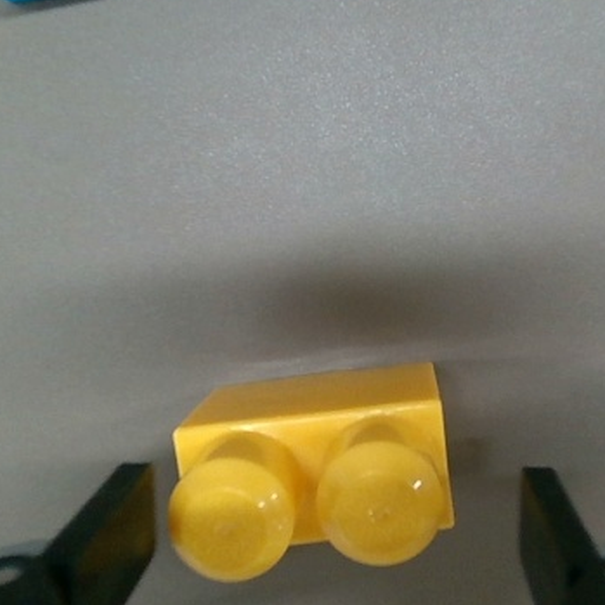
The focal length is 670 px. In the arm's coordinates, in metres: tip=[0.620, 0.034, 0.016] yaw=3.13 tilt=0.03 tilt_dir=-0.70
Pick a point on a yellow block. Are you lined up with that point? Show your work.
Yellow block: at (331, 456)
Spot straight below the gripper: (339, 485)
Offset right in the picture ≈ 0.000 m
Offset up in the picture ≈ 0.013 m
Picture right, in the arm's axes = (cos(yaw), sin(yaw)) = (cos(3.13), sin(3.13)) = (-1.000, 0.012)
Picture up, in the arm's axes = (-sin(yaw), cos(yaw)) = (-0.012, -1.000)
Move = offset right × picture right + offset up × picture up = 0.000 × (-1.000, 0.012) + 0.013 × (-0.012, -1.000) = (0.000, -0.013) m
New position = tip + move = (0.620, 0.034) + (0.000, -0.013) = (0.620, 0.021) m
Distance to move = √(0.000² + (-0.013)²) = 0.013 m
Lined up (within 0.02 m)? 0.013 < 0.02, so yes
